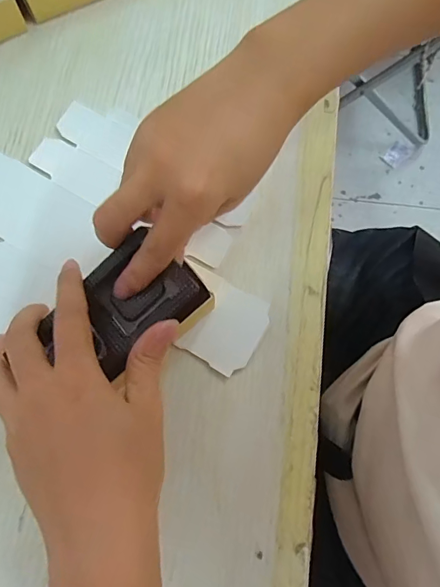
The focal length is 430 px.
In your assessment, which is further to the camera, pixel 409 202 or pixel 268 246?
pixel 409 202

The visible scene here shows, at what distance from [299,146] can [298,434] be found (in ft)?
0.635

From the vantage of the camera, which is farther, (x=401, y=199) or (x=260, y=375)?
(x=401, y=199)

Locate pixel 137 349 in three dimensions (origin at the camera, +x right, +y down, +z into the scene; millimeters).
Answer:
(-43, 29, 224)

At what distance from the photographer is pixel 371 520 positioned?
0.318m

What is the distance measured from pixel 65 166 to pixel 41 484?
210 mm

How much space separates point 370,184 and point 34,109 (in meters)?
0.938

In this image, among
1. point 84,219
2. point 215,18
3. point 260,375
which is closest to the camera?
point 260,375

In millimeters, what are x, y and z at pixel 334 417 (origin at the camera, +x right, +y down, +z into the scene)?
(101, 110, 386)

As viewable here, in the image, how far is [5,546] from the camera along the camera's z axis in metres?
0.246

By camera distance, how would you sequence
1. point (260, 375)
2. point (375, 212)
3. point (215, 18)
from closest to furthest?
point (260, 375) < point (215, 18) < point (375, 212)

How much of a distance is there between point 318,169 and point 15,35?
10.24 inches

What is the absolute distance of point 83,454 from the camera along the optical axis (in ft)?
0.628

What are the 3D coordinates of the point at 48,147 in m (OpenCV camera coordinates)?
(-0.124, -0.106, 0.307)

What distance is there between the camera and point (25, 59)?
0.326 meters

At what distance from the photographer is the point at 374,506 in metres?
0.315

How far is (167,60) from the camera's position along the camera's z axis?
0.327 meters

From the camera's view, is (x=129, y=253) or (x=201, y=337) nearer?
(x=129, y=253)

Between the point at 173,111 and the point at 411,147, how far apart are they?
1.061 metres

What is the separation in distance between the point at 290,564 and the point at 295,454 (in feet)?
0.189

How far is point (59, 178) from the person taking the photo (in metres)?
0.303

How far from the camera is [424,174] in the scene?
1.090 metres

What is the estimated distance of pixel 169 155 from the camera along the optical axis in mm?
197
